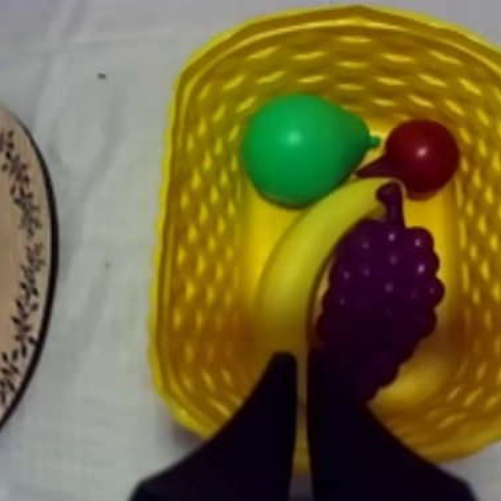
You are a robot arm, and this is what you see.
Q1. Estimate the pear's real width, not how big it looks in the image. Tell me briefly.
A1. Probably around 68 mm.

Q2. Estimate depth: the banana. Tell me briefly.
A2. Roughly 290 mm.

